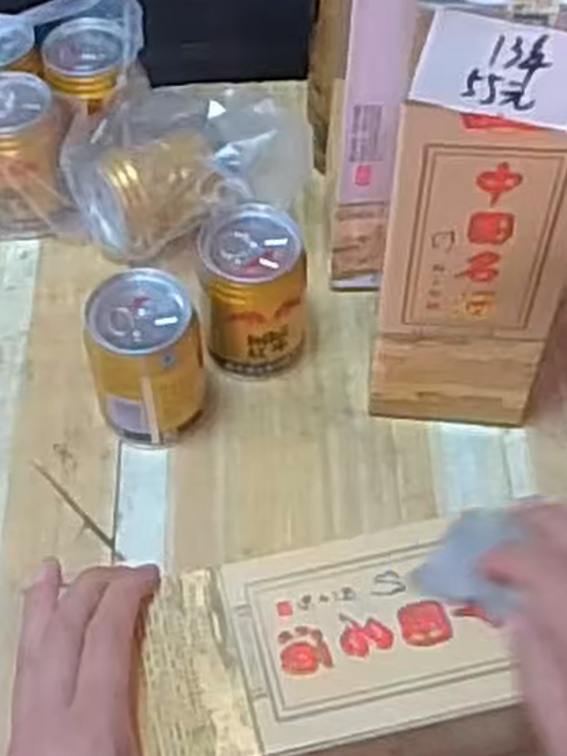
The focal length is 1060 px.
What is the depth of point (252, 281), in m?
0.605
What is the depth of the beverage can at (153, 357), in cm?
60.4
